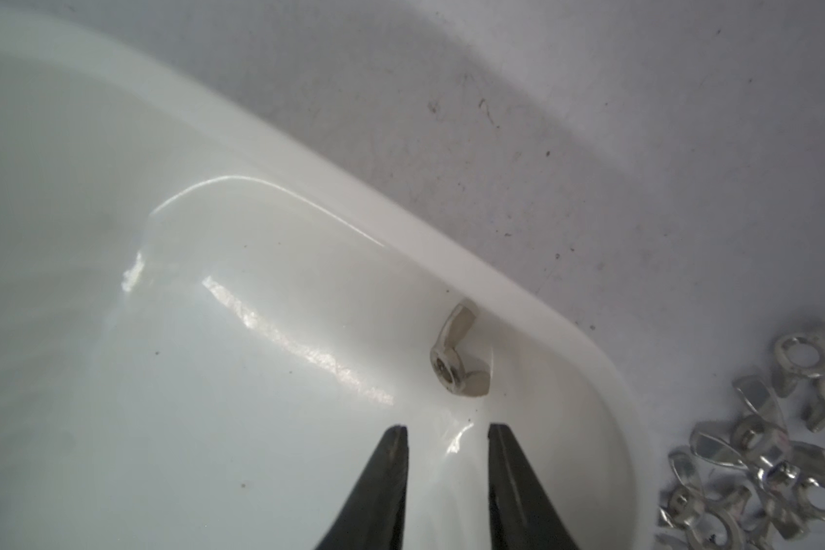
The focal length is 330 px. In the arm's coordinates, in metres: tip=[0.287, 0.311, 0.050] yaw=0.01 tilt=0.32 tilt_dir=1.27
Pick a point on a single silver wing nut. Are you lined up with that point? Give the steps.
Single silver wing nut: pixel (446, 366)
Where the gripper would land: (444, 385)
Error right in the image ≈ 0.000 m
Error up in the image ≈ 0.008 m
Image right, in the arm's axes = (cos(yaw), sin(yaw)) = (cos(0.01), sin(0.01)) = (1.000, 0.010)
Image up, in the arm's axes = (-sin(yaw), cos(yaw)) = (-0.010, 1.000)
Move = error right * image right + error up * image up = 0.000 * (1.000, 0.010) + 0.008 * (-0.010, 1.000) = (0.000, 0.008) m
Target = tip + move = (0.287, 0.311) + (0.000, 0.008) = (0.287, 0.319) m
Length of the move = sqrt(0.000^2 + 0.008^2) = 0.008 m
Lined up (within 0.02 m)? 0.008 < 0.02, so yes
